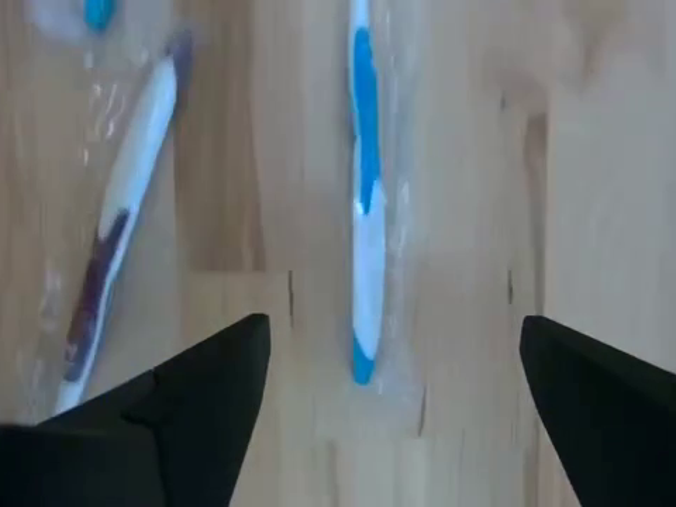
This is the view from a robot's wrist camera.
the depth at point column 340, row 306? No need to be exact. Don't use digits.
one hundred sixty-two millimetres
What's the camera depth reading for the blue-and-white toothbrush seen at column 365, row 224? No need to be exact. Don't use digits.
one hundred fifty-nine millimetres
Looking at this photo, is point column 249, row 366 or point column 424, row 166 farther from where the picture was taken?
point column 424, row 166
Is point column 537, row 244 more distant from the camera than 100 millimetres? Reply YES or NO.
YES
